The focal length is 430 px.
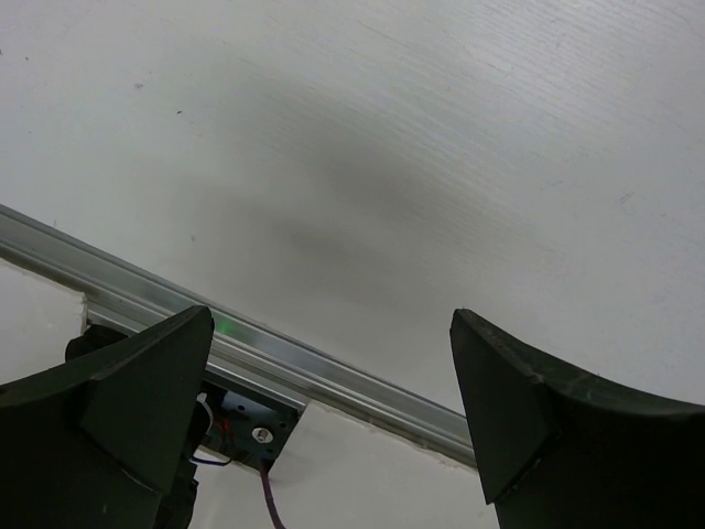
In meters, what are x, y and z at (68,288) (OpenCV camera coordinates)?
(-0.228, 0.016, 0.356)

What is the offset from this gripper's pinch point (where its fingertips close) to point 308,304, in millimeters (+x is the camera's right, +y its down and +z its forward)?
(-21, 10, 174)

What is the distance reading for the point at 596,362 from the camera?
1.003ft

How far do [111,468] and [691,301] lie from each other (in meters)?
0.327

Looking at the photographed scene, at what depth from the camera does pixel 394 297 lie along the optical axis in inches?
12.12

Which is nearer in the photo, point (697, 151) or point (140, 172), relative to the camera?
point (697, 151)

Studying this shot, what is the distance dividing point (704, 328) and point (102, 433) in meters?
0.345

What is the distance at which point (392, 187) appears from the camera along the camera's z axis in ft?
0.886

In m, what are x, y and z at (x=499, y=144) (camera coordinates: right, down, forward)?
(0.089, -0.071, 0.247)

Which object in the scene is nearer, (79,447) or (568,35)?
(79,447)

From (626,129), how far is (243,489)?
453 millimetres

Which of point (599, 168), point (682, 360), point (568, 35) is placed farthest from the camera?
point (682, 360)

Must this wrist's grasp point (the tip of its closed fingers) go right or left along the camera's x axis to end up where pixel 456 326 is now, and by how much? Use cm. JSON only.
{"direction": "right", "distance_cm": 4.3}

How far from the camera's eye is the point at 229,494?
0.453 meters

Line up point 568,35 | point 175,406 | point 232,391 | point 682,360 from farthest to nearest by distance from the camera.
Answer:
point 232,391
point 682,360
point 568,35
point 175,406

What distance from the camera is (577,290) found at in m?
0.282

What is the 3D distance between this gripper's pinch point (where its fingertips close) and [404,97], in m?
0.153

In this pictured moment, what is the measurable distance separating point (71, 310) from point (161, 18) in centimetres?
25.1

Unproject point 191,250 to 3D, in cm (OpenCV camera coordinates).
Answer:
(-11.3, -1.3, 31.9)

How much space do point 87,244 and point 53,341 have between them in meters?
0.118

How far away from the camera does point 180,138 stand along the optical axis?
0.913 ft

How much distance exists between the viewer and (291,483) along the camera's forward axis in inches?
16.72

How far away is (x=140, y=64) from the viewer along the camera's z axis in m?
0.260

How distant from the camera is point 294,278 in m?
0.315

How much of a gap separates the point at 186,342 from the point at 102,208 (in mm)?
236

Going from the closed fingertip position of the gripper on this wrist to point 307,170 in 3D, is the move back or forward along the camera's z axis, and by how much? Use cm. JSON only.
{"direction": "forward", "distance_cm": 12.4}

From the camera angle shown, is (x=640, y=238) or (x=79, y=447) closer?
(x=79, y=447)
